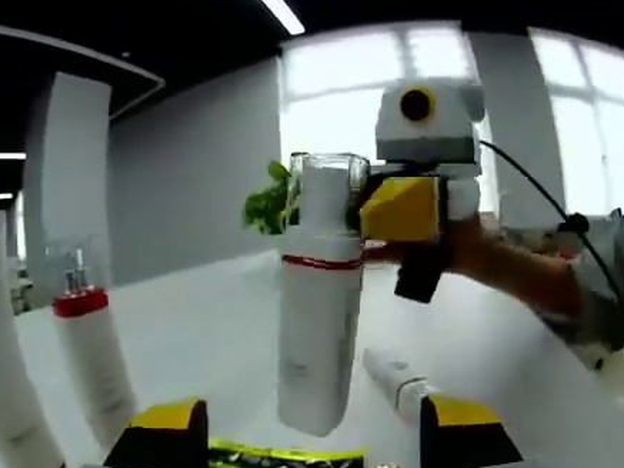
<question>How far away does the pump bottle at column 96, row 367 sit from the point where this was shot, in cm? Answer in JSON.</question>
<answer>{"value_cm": 14.5}</answer>
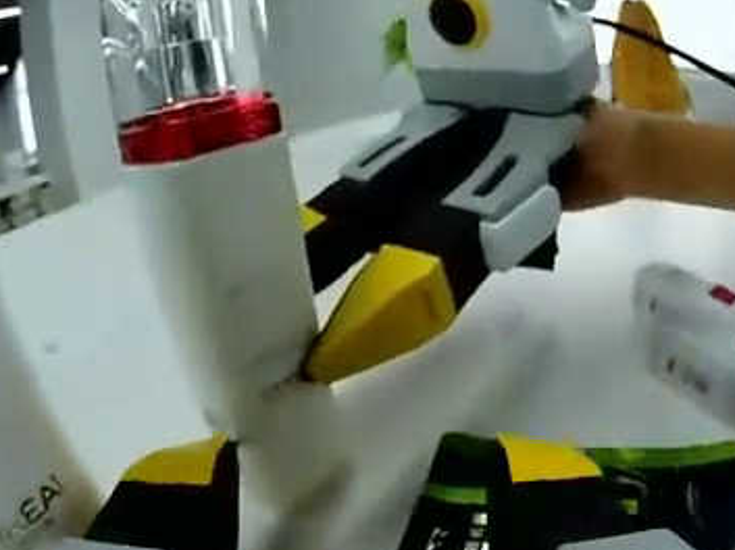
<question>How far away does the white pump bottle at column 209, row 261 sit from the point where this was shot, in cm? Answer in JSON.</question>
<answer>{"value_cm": 10.1}</answer>
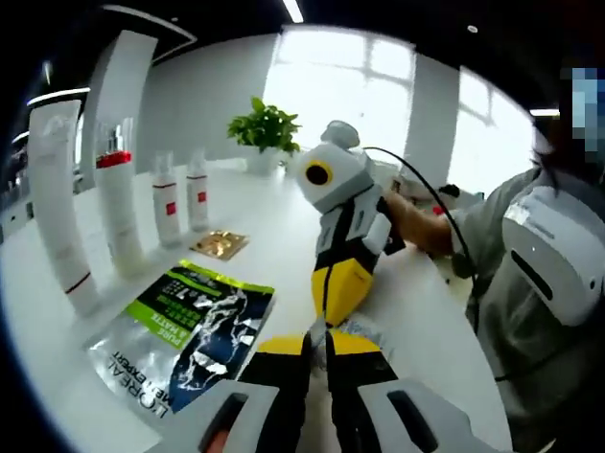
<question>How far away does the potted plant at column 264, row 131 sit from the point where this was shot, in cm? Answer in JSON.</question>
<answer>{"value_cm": 86.9}</answer>
